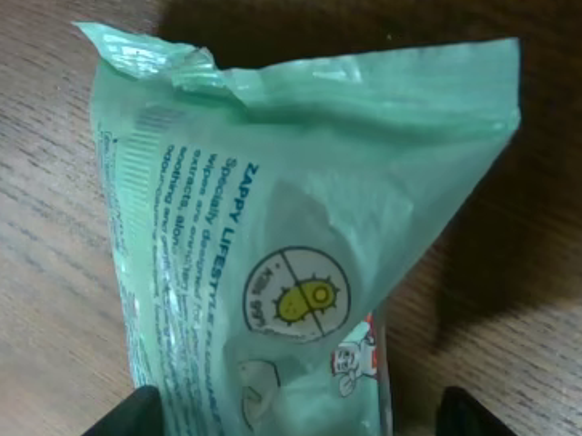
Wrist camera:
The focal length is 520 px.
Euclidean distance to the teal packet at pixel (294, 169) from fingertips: 4.8 cm
